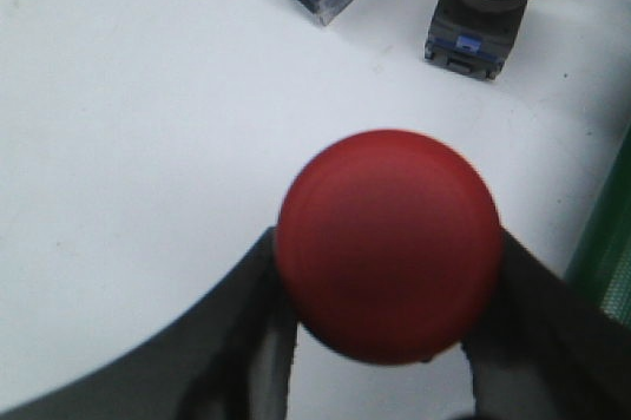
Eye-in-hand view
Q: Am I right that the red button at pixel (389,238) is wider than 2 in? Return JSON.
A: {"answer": false}
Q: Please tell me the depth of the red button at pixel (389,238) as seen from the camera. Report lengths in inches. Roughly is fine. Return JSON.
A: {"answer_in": 4}
